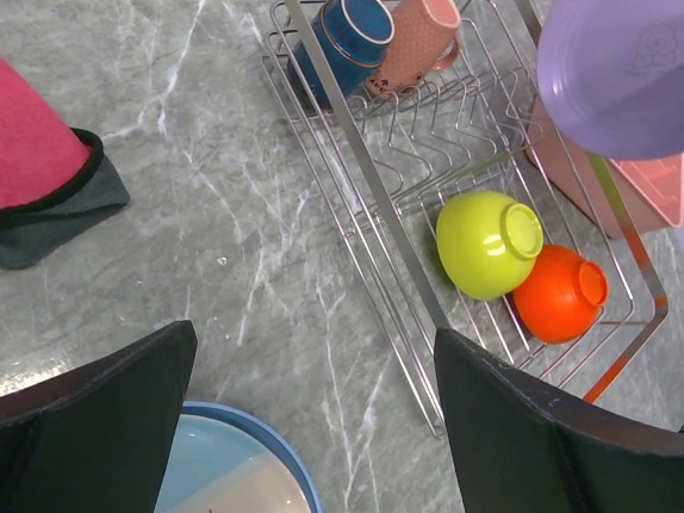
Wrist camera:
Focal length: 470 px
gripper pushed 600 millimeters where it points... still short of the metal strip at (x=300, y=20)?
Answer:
No
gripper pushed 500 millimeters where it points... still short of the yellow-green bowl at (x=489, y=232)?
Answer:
No
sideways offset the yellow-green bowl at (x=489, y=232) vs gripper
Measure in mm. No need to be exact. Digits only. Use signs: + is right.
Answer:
+145
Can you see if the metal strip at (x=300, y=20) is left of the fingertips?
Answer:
Yes
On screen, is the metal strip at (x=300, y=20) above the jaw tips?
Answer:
Yes
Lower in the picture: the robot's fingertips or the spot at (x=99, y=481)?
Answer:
The spot at (x=99, y=481)
